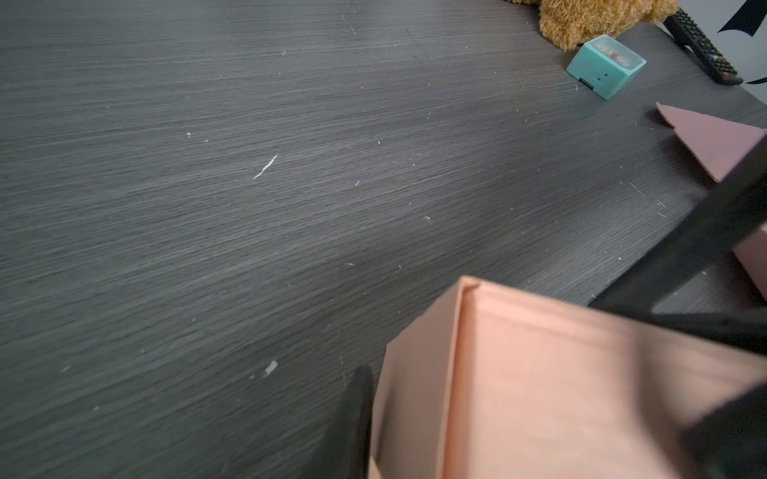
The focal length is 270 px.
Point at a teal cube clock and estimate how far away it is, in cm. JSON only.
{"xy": [605, 65], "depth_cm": 29.5}
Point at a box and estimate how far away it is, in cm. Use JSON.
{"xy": [528, 386], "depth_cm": 5.0}
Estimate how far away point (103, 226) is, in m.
0.143
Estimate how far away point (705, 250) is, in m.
0.072
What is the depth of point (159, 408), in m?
0.114
